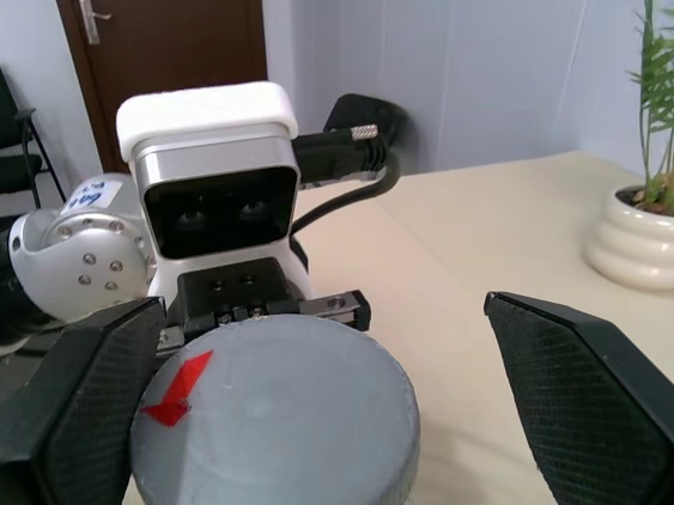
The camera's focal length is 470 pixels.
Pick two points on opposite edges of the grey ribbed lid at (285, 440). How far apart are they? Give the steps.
Real size ≈ 4.6 cm
Edge pixels: (131, 442), (418, 439)
Size in pixels = √((418 − 131)² + (442 − 439)²) = 287 px
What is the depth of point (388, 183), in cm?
16.7
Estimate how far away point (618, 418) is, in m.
0.063
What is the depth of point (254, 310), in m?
0.143
